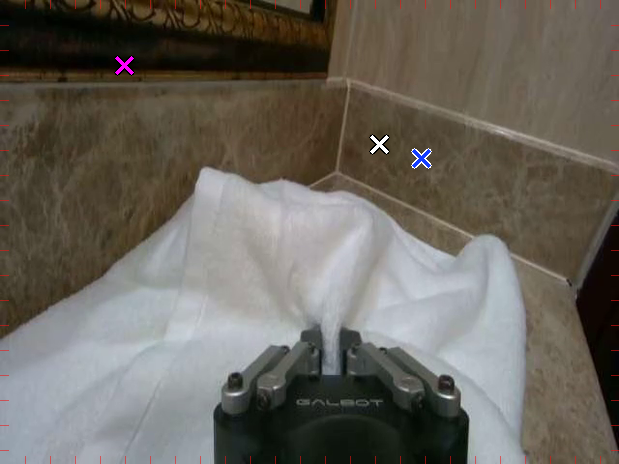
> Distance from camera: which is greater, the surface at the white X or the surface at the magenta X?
The surface at the white X is the farther one.
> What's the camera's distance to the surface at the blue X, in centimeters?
Looks like 48.4 centimetres.
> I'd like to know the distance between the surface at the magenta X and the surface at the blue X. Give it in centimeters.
39.7 centimetres
